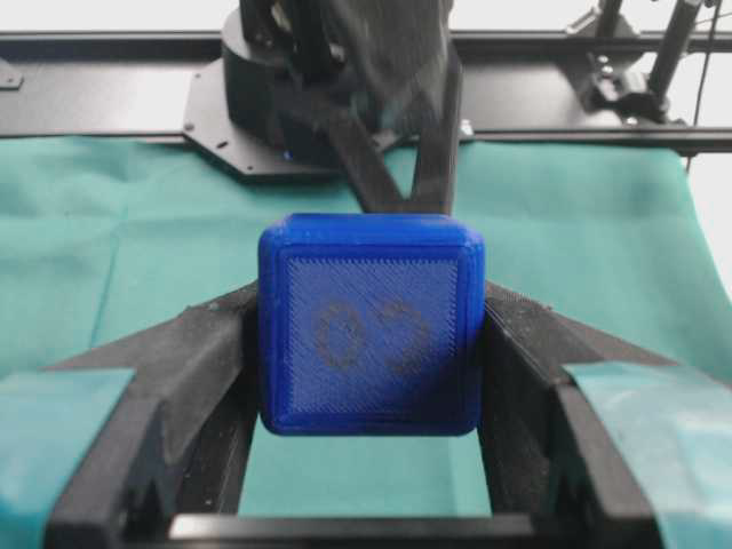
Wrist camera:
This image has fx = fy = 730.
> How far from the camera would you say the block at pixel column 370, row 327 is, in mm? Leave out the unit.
127
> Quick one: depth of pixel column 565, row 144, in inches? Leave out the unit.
24.9
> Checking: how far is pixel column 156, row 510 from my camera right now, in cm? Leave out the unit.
9.5
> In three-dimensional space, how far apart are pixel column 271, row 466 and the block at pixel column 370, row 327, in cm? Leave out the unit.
33.3
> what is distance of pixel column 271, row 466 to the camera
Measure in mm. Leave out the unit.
438
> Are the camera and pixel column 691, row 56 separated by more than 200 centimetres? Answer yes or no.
No.
